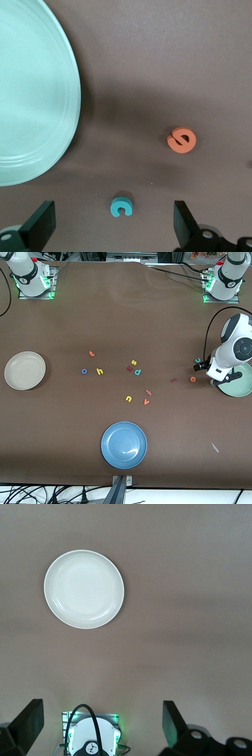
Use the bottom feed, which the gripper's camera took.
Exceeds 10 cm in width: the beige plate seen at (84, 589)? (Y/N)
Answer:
Y
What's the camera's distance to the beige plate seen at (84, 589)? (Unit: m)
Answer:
0.524
